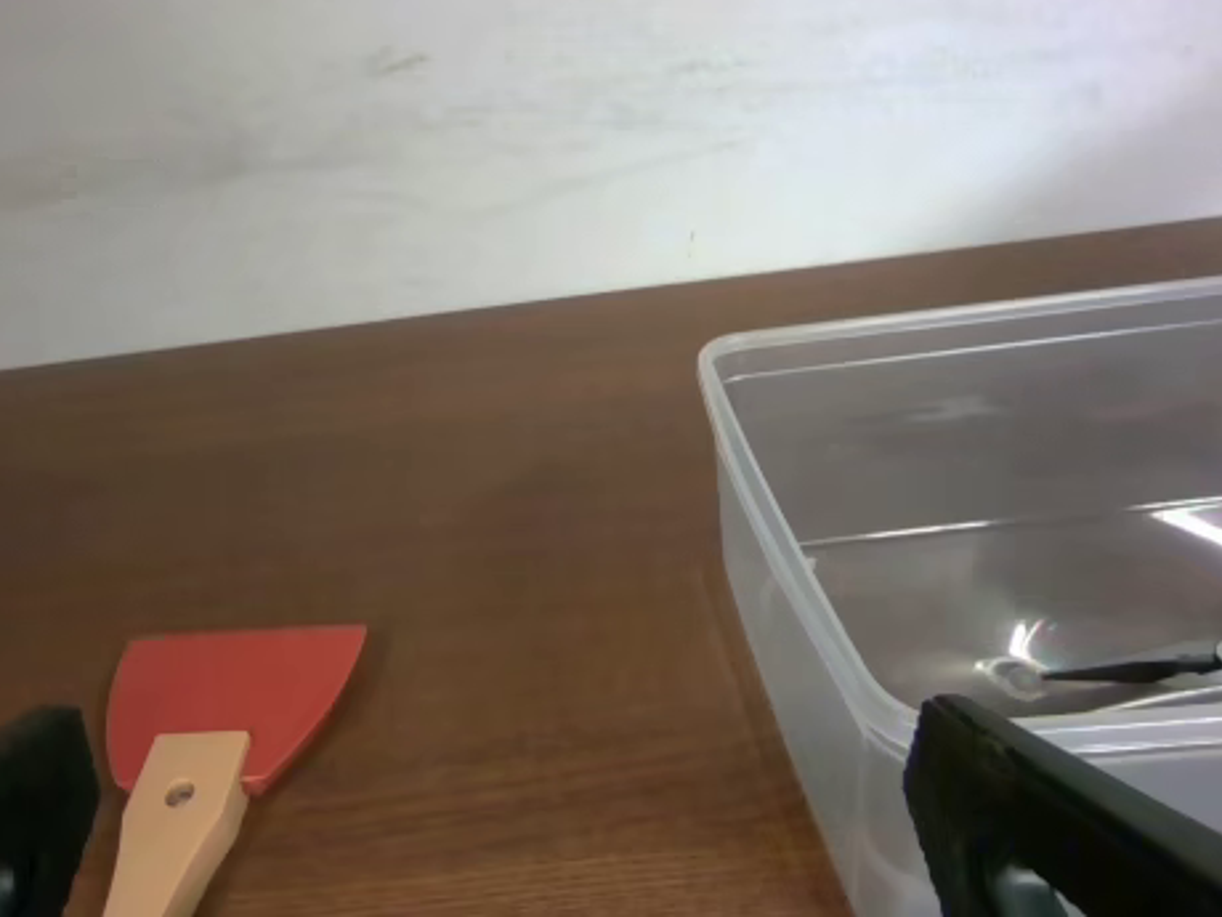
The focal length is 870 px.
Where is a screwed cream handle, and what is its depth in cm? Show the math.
Location: (189, 798)
Edges: (126, 814), (236, 836)
Apparent size = √((236 − 126)² + (836 − 814)²) = 112 px
True size ≈ 3.5 cm
Depth = focal length × true size ÷ apparent size = 870 × 3.5 ÷ 112 = 27.2 cm
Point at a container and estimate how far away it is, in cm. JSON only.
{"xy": [1040, 477], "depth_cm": 35.1}
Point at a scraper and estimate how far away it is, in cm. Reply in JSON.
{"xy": [224, 695], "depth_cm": 31.3}
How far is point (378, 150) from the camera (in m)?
0.563
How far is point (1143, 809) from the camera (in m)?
0.067
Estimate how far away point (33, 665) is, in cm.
35.9
